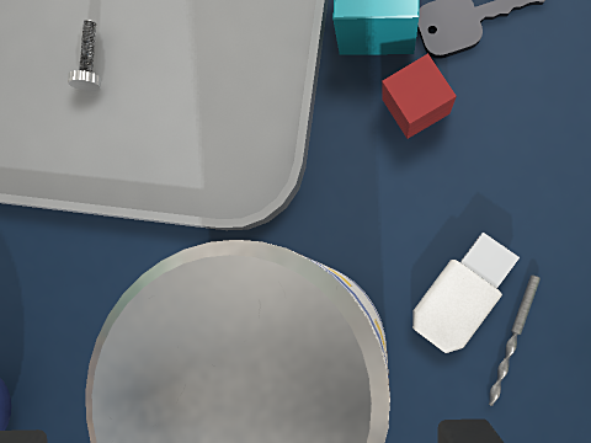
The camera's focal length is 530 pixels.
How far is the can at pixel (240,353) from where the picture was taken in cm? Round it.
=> Roughly 12 centimetres.
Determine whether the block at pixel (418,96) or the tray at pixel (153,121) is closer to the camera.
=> The block is in front.
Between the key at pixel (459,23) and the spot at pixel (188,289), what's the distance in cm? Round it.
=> The distance is about 18 centimetres.
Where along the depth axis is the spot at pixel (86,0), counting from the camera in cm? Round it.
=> About 27 centimetres from the camera.
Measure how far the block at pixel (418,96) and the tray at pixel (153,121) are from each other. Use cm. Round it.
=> I'd say 12 centimetres.
